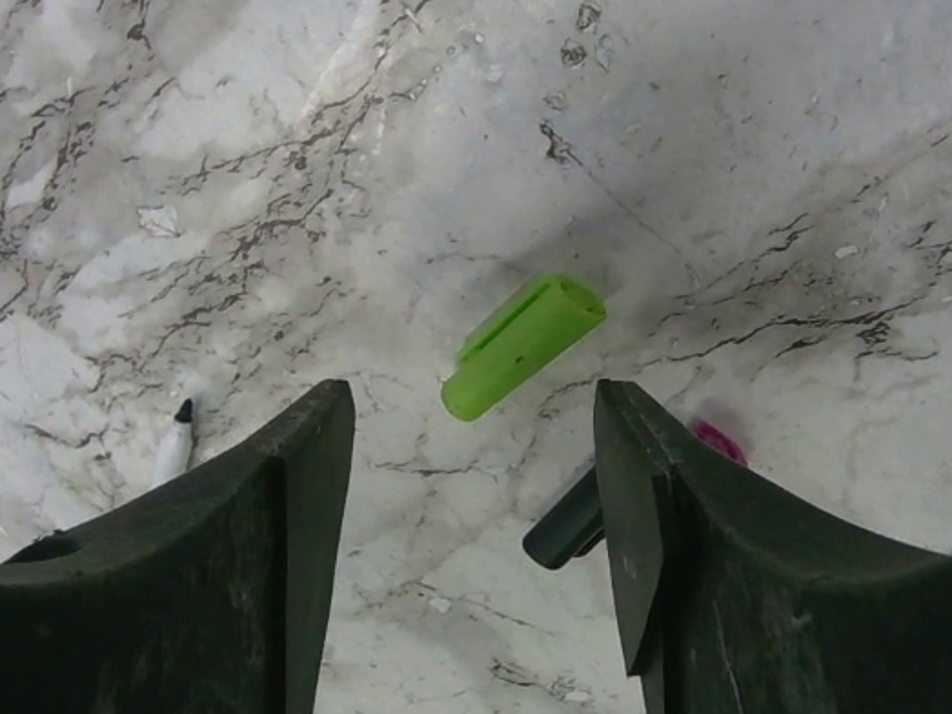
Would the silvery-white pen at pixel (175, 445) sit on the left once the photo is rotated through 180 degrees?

No.

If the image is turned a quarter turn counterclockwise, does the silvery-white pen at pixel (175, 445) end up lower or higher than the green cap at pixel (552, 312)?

Lower.

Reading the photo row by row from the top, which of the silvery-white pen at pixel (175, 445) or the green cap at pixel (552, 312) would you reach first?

The green cap.

